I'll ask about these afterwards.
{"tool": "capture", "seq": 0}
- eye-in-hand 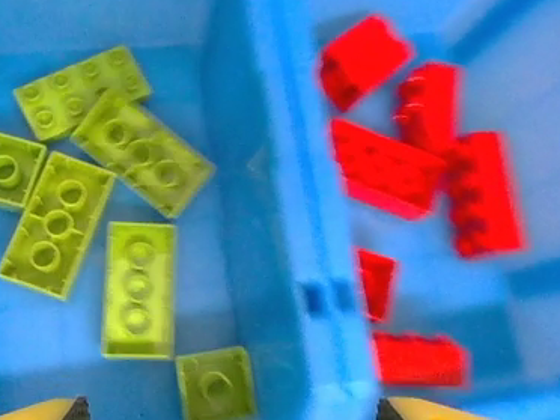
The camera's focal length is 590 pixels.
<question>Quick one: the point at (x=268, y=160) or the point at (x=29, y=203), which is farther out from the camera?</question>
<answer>the point at (x=29, y=203)</answer>
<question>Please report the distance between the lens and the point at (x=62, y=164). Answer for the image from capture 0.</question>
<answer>10.8 in</answer>
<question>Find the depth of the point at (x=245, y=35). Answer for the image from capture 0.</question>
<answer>9.1 in</answer>
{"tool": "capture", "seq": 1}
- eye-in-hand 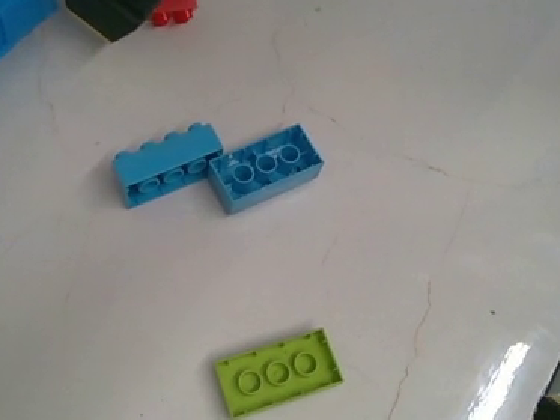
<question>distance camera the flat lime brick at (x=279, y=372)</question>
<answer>12.7 in</answer>
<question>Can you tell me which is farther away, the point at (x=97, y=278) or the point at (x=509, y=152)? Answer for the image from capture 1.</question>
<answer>the point at (x=509, y=152)</answer>
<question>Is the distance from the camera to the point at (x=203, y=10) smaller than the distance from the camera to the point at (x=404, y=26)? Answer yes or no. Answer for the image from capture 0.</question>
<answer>yes</answer>
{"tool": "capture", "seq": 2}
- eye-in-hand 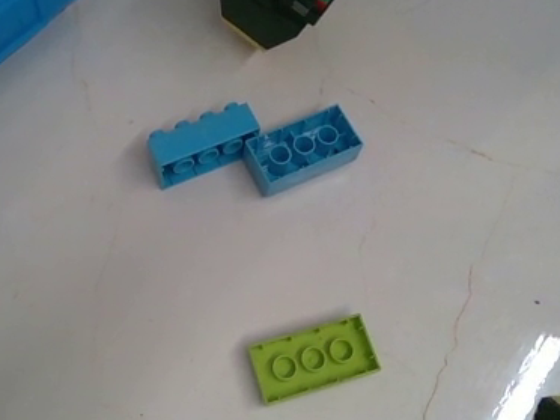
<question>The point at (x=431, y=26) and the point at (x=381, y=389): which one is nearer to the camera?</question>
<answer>the point at (x=381, y=389)</answer>
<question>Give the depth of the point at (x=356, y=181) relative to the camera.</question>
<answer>14.6 in</answer>
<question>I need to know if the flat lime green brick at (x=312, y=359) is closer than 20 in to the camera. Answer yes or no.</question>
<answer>yes</answer>
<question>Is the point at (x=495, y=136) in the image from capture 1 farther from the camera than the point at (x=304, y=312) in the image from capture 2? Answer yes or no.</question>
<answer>yes</answer>
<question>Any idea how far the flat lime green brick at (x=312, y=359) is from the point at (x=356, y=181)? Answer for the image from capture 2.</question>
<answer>4.5 in</answer>
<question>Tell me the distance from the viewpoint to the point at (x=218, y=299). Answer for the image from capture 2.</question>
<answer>12.9 in</answer>
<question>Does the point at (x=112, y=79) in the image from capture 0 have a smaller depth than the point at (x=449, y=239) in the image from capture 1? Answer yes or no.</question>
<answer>yes</answer>
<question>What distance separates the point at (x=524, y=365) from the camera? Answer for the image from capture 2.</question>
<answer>13.3 in</answer>
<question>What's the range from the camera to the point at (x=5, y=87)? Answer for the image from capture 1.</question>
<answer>14.8 in</answer>
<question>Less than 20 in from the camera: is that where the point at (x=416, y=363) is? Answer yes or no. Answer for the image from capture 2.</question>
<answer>yes</answer>
